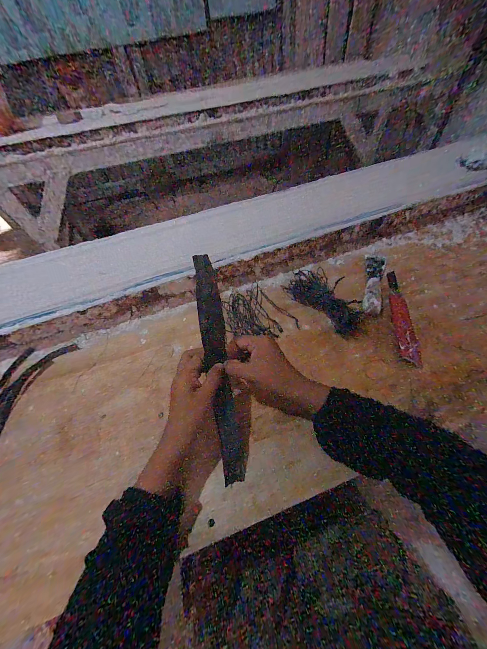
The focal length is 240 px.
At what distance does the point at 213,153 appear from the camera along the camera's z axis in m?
1.115

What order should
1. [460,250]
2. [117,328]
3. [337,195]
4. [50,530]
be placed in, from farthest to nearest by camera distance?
1. [337,195]
2. [460,250]
3. [117,328]
4. [50,530]

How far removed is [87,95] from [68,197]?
0.465 metres

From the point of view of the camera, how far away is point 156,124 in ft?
3.317

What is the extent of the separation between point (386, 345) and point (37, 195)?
1365 millimetres

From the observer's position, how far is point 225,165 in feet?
3.724

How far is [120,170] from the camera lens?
1063 millimetres

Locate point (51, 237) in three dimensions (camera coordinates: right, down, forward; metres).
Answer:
(-0.900, -0.408, 1.131)

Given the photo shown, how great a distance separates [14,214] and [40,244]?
14.1cm

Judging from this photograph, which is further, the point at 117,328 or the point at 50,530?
the point at 117,328

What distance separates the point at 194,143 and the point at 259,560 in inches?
53.96

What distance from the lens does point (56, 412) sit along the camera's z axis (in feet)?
1.239

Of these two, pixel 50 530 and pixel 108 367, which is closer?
pixel 50 530

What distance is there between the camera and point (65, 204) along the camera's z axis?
1.059 m

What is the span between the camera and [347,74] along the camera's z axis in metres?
0.920

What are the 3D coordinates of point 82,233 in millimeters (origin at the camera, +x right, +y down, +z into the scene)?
(-780, -441, 1172)

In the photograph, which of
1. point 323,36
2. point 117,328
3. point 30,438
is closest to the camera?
point 30,438

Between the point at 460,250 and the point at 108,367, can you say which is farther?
the point at 460,250

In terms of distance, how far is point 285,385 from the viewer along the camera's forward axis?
380 mm

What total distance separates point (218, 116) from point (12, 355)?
117.2cm

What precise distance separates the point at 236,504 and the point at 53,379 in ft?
1.171

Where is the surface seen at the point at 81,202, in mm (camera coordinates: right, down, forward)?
(-726, -548, 1085)

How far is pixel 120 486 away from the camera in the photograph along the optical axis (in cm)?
31.5
